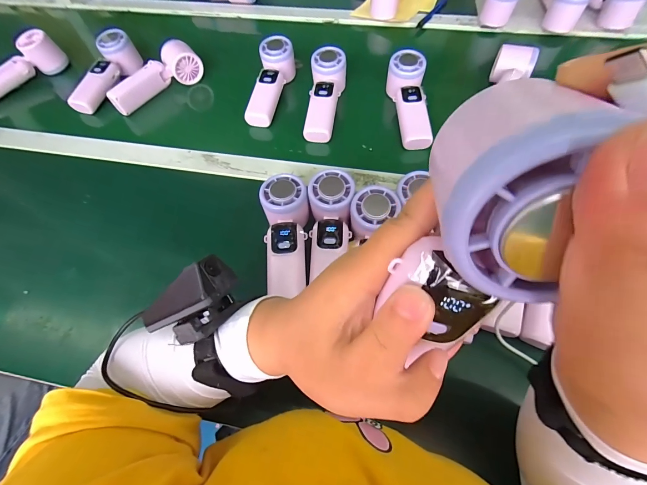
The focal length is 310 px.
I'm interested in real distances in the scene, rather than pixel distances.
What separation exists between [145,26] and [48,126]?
0.405m

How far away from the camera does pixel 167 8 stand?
711 mm

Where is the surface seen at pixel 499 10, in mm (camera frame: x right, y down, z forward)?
(335, -441, 587)

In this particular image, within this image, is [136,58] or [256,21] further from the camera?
[256,21]

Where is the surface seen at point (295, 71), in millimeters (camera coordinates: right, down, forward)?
(-51, -309, 557)

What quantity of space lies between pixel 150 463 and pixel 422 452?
18.7cm

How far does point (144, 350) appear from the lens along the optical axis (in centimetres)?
23.5

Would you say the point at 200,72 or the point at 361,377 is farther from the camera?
the point at 200,72

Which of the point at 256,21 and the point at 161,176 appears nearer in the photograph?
the point at 161,176

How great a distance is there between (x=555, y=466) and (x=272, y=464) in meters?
0.173

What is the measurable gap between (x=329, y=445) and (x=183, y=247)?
20.24 inches

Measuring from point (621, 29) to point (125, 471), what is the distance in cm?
93.2

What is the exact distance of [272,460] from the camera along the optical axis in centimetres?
19.9

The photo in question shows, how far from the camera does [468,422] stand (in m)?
0.293

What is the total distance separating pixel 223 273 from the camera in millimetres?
200

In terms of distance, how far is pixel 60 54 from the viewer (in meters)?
0.593

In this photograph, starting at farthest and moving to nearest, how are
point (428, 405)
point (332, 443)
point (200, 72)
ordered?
point (200, 72), point (332, 443), point (428, 405)

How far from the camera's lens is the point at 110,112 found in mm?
556

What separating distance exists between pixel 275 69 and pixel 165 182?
11.18 inches

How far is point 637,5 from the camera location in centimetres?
54.9

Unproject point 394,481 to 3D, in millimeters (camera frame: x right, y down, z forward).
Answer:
(46, 155, 201)

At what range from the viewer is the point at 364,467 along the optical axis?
20.7 centimetres

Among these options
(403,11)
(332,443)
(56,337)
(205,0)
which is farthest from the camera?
(205,0)
